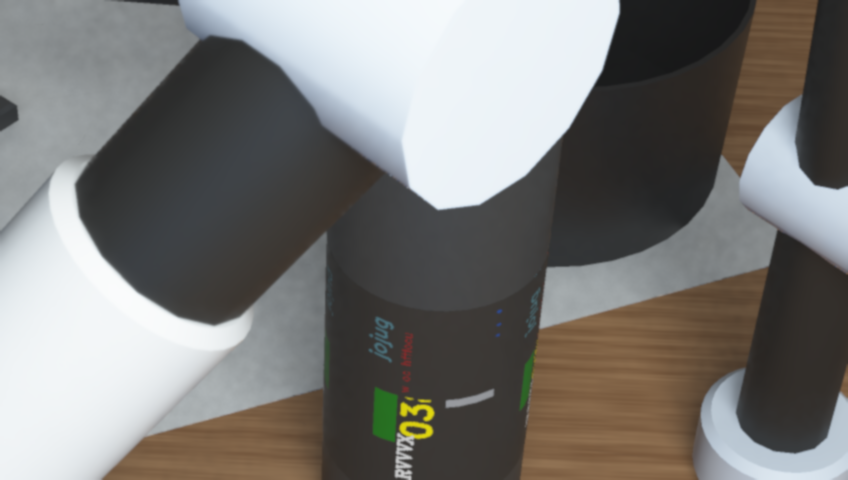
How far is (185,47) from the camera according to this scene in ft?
3.711

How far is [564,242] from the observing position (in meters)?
1.005

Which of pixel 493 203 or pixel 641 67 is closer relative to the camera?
pixel 493 203

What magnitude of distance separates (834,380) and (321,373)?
0.241 metres

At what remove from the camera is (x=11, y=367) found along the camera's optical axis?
15.29 inches

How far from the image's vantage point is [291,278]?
100.2cm

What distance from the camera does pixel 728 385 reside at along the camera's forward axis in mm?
917

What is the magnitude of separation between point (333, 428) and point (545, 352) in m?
0.156

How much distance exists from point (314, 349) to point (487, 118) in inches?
24.39

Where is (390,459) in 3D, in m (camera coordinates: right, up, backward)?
(-0.014, -0.090, -0.835)

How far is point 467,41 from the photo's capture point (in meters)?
0.338

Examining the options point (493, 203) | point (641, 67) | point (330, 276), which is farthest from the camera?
point (641, 67)

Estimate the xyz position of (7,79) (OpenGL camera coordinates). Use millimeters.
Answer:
(-225, 87, -1103)

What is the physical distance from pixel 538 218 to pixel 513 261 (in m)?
0.019

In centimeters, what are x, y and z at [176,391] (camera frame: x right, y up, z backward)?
(-4.8, -2.9, -39.7)

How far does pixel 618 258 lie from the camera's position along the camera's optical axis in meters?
1.023

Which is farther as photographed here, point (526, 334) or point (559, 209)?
point (559, 209)

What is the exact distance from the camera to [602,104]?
3.094 ft

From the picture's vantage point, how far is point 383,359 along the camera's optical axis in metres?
0.798

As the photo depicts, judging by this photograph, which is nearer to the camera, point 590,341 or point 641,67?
point 590,341

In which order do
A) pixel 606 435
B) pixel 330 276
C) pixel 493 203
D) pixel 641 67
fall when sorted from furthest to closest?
pixel 641 67 → pixel 606 435 → pixel 330 276 → pixel 493 203

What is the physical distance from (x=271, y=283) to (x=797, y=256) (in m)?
0.460

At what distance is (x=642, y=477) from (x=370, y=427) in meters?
0.155
